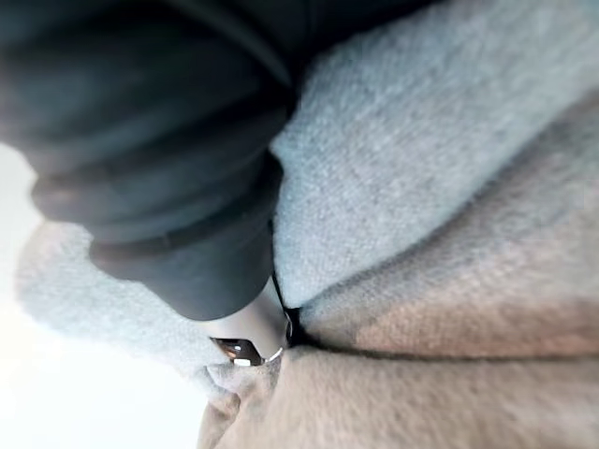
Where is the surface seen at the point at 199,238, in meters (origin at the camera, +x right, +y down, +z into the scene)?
(-0.024, 0.001, 0.071)

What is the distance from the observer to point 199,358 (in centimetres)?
10.9

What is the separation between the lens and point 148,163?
57 millimetres

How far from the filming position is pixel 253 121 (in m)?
0.064

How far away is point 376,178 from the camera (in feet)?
0.262

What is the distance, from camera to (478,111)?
0.064m

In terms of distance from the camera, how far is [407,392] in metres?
0.087

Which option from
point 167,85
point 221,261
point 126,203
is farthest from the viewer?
point 221,261

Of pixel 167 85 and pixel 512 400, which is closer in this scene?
pixel 167 85

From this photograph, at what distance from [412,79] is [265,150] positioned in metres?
0.040

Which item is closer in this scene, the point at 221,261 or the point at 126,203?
the point at 126,203

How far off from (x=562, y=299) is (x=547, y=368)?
0.016 m

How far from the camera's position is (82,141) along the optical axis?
0.051 metres

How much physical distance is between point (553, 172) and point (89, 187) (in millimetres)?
101

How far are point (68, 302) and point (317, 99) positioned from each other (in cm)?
10.3

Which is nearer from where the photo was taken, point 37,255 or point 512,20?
point 512,20

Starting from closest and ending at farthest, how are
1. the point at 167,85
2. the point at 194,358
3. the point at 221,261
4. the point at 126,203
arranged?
the point at 167,85, the point at 126,203, the point at 221,261, the point at 194,358

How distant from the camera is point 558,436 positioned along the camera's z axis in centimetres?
5.8

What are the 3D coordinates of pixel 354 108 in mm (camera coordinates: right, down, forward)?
(15, -32, 71)

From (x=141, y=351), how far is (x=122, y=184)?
0.234ft

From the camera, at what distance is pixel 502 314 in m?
0.078

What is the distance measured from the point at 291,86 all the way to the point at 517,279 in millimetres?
77

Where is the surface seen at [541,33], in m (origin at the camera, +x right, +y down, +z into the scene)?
(0.042, -0.034, 0.046)
